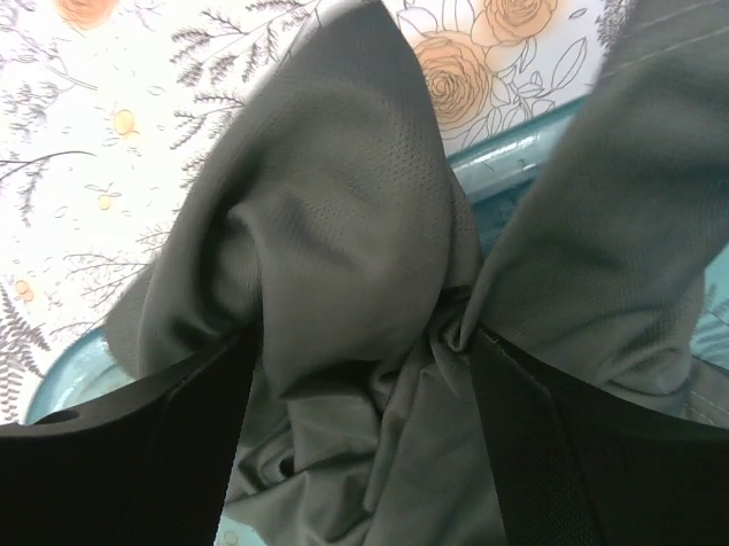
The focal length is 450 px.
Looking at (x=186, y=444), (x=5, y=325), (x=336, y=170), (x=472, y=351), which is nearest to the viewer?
(x=186, y=444)

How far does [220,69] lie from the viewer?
208 millimetres

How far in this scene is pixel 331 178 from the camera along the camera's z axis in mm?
121

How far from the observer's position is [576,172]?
13.4cm

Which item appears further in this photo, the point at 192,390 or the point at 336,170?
the point at 336,170

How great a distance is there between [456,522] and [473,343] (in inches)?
3.39

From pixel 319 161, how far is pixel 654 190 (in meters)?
0.101

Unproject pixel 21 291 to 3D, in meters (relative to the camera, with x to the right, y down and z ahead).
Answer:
(-0.196, 0.011, 0.255)

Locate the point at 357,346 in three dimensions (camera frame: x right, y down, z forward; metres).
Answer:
(-0.002, 0.023, 0.140)

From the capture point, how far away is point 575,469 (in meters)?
0.074

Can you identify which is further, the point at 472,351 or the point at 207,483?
the point at 472,351

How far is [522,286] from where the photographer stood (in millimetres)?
146

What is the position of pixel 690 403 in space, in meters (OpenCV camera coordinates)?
(0.123, 0.049, 0.167)

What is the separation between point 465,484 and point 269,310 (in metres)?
0.109

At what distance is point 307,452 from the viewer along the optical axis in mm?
175

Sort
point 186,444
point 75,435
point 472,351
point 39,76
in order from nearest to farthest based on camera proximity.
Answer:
1. point 75,435
2. point 186,444
3. point 472,351
4. point 39,76

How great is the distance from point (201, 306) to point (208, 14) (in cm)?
15.2

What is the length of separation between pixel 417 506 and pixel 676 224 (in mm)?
135

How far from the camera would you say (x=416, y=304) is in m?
0.129

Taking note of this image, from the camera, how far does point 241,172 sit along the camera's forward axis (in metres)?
0.118

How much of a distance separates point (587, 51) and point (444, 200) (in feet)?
0.353

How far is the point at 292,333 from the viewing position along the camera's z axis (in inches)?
5.19

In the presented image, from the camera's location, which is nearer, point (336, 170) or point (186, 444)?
point (186, 444)
